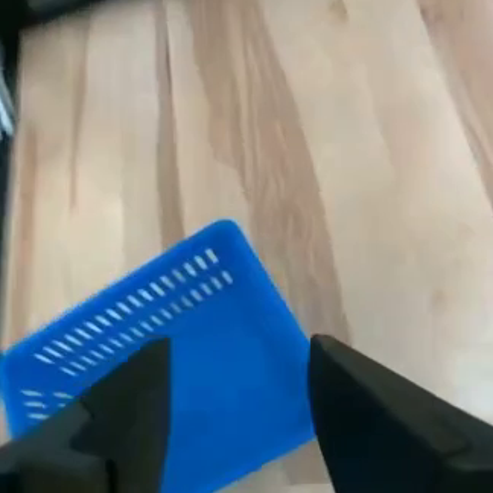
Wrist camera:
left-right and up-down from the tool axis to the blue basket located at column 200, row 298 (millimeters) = 7 to the left, 63 down
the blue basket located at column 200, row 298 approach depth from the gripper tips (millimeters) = 179
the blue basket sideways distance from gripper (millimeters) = 7 to the left
